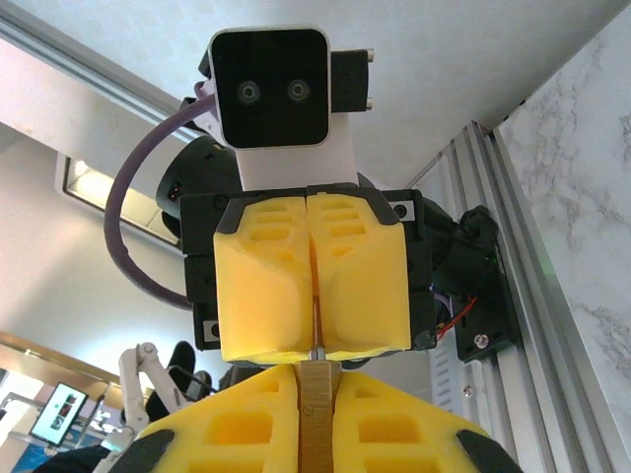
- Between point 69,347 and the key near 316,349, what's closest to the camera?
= key near 316,349
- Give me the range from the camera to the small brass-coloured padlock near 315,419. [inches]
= 3.0
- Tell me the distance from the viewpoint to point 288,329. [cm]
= 8.1
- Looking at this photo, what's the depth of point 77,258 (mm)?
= 2967
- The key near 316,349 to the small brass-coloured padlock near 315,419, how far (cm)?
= 1.4
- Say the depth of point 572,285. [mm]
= 332
